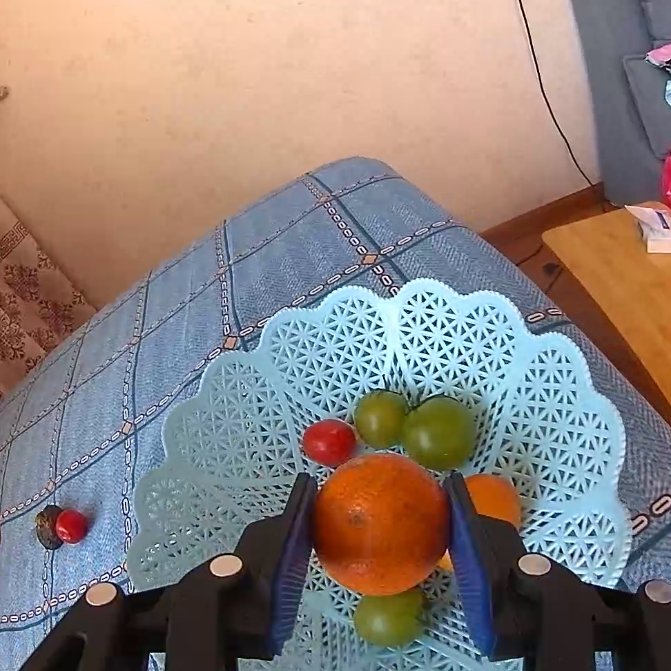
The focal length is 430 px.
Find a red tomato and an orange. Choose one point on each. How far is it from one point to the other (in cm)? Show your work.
Red tomato: pixel (329, 443), depth ≈ 20.9 cm
Orange: pixel (379, 514), depth ≈ 9.9 cm
Gap in the image plane ≈ 2.4 cm
Depth gap = 20.9 − 9.9 = 11.0 cm
Straight-line distance = √(gap in the image plane² + depth gap²) = √(2.4² + 11.0²) = 11.3 cm
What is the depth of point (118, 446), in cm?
31.7
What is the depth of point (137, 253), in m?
1.037
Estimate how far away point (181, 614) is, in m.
0.061
